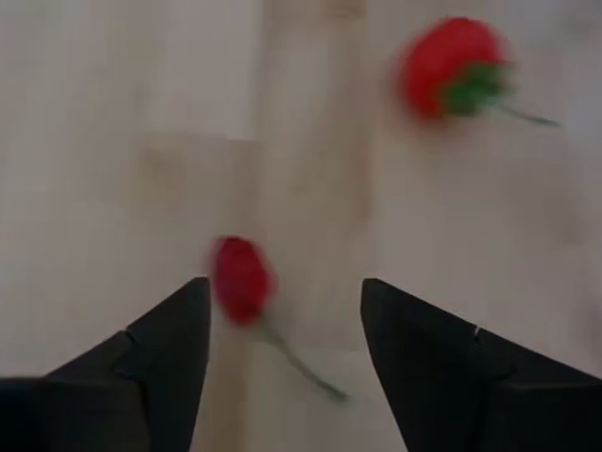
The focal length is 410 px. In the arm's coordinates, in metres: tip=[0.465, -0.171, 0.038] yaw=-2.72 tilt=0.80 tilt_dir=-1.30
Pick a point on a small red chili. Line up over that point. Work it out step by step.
Small red chili: at (241, 279)
Where the gripper would land: (265, 326)
Error right in the image ≈ -0.010 m
Error up in the image ≈ 0.013 m
Image right, in the arm's axes = (cos(yaw), sin(yaw)) = (cos(-2.72), sin(-2.72)) = (-0.912, -0.409)
Image up, in the arm's axes = (-sin(yaw), cos(yaw)) = (0.409, -0.912)
Move = error right * image right + error up * image up = -0.010 * (-0.912, -0.409) + 0.013 * (0.409, -0.912) = (0.014, -0.008) m
Goal = tip + move = (0.465, -0.171) + (0.014, -0.008) = (0.479, -0.179) m
Length of the move = sqrt(0.014^2 + (-0.008)^2) = 0.016 m
Lined up already (within 0.02 m)? 0.016 < 0.02, so yes
